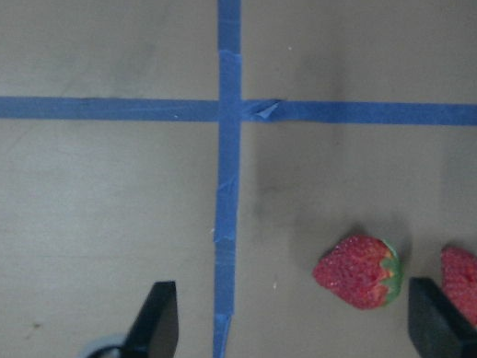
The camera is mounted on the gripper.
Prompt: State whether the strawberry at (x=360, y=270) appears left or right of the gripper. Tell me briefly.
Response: The lateral correction needed for the strawberry at (x=360, y=270) is to the right.

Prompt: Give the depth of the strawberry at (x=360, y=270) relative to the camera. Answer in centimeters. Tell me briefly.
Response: The range from the camera to the strawberry at (x=360, y=270) is 18.4 centimetres.

